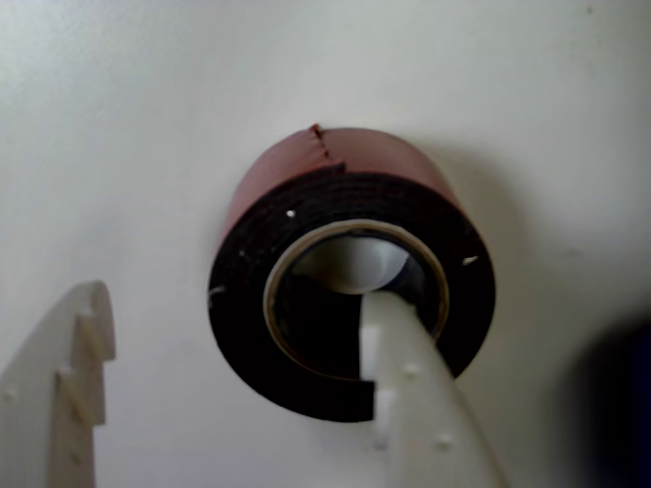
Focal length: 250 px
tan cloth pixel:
Tan cloth not found.
